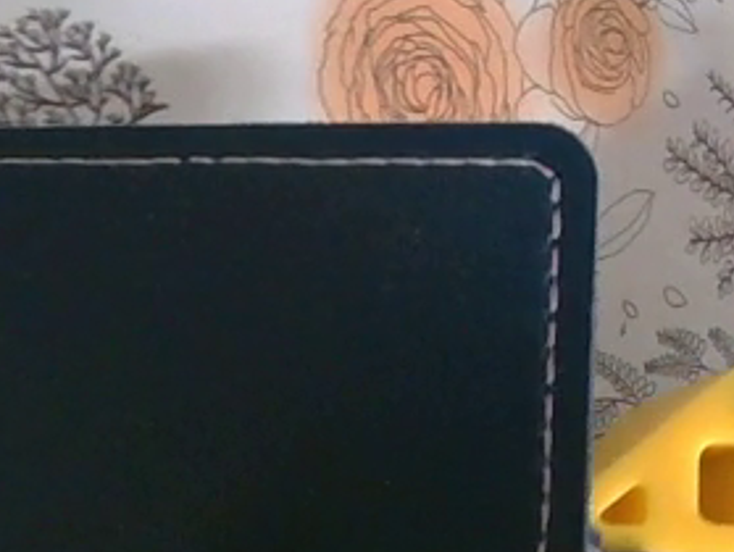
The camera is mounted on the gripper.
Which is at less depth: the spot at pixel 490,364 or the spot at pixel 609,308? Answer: the spot at pixel 490,364
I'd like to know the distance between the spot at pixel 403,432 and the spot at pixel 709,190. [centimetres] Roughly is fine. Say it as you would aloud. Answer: thirteen centimetres
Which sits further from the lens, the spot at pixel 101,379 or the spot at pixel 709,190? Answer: the spot at pixel 709,190
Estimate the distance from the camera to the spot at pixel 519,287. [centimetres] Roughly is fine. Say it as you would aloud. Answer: nine centimetres
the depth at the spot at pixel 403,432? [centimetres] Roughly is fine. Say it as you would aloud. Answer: nine centimetres
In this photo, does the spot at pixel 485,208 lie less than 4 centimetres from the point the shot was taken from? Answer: no
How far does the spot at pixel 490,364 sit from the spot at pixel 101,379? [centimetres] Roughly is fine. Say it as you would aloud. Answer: four centimetres
